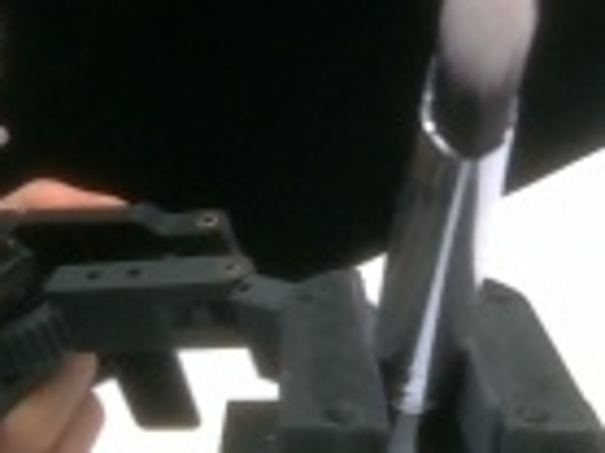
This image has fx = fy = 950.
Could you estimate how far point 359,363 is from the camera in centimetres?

approximately 8.5cm

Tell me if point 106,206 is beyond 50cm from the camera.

no

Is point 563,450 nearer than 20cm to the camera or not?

yes

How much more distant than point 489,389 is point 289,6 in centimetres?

approximately 102.2cm

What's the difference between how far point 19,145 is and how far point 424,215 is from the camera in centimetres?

approximately 103.7cm

